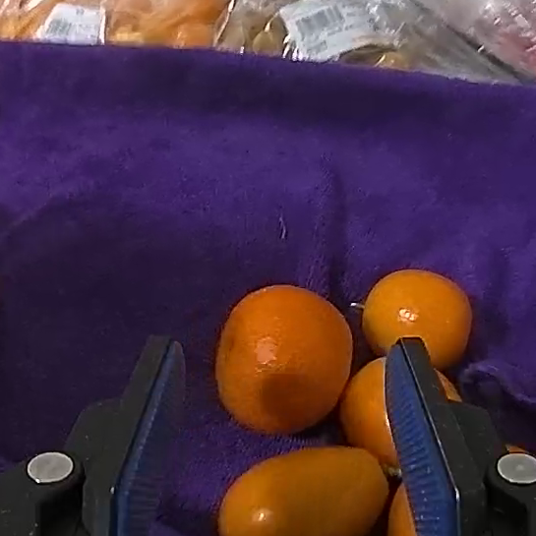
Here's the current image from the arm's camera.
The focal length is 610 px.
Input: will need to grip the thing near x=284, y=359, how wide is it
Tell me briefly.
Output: Somewhere near 3.7 cm.
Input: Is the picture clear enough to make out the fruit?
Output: Yes, the fruit is clear
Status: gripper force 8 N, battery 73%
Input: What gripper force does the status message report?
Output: 8 N
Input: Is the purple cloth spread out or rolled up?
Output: Spread out
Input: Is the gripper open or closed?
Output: Open
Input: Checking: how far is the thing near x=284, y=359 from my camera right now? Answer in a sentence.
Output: It's roughly 15.3 cm from the lens.
